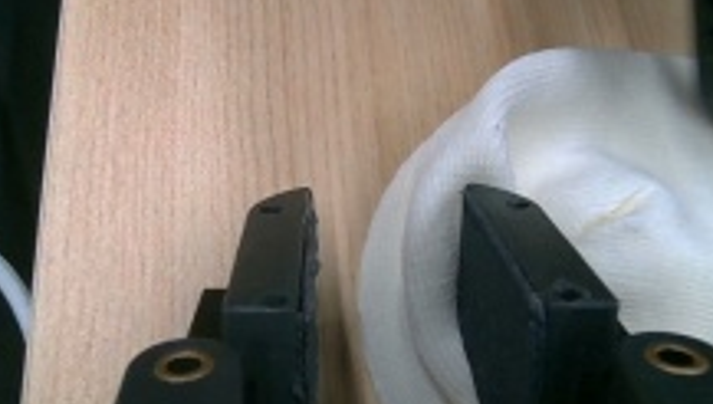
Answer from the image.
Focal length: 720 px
Operator: What is the depth value of pixel (379, 54)? Round it. Tell me briefly.
Robot: 14 centimetres from the camera.
Operator: What distance is pixel (287, 119) from the camera at? Round it. Tell me briefly.
Robot: Its depth is about 13 centimetres.
Operator: Could you check which is nearer to the camera, pixel (540, 162) or pixel (484, 343)? Tell me briefly.
Robot: Pixel (484, 343) is nearer.
Operator: Camera-to-pixel (280, 175) range? Round it. Tell me briefly.
Robot: That's 12 centimetres.
Operator: What is the distance between the camera and pixel (507, 50)? Round it. Tell me briefly.
Robot: Roughly 14 centimetres from the viewpoint.
Operator: Estimate the distance from the camera to pixel (691, 172). Round it. Tell me briefly.
Robot: Roughly 11 centimetres from the viewpoint.
